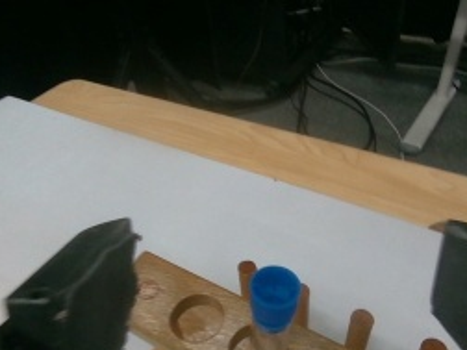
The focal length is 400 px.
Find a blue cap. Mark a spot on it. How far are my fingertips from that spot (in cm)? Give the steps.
Where the fingertips would meet: pixel (275, 252), depth ≈ 11.2 cm
Blue cap: pixel (275, 286), depth ≈ 12.7 cm
Forward = object depth − fingertip depth = 12.7 − 11.2 = 1.5 cm
Right of the fingertips ≈ 0.1 cm
Down from the fingertips ≈ 1.2 cm
Distance = √(forward² + right² + down²) = √(1.5² + 0.1² + 1.2²) = 1.9 cm
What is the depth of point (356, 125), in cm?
150.4
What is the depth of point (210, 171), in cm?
37.1
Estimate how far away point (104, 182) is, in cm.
37.6
